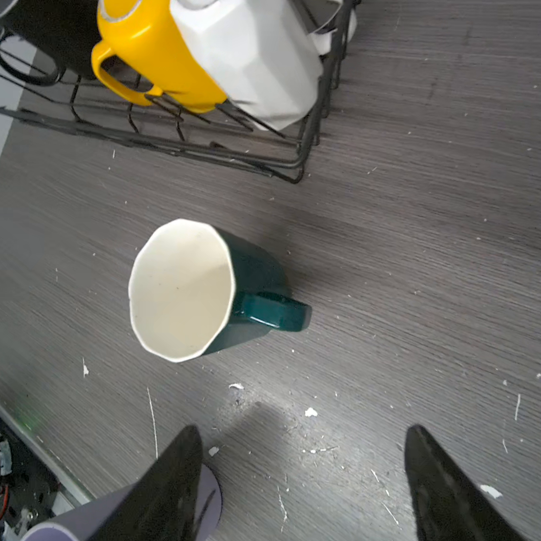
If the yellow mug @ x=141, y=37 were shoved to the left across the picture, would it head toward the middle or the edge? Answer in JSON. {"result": "the edge"}
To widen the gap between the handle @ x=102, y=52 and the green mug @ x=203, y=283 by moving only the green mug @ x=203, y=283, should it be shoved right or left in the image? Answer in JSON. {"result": "right"}
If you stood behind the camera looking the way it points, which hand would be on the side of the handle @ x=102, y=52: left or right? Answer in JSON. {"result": "left"}
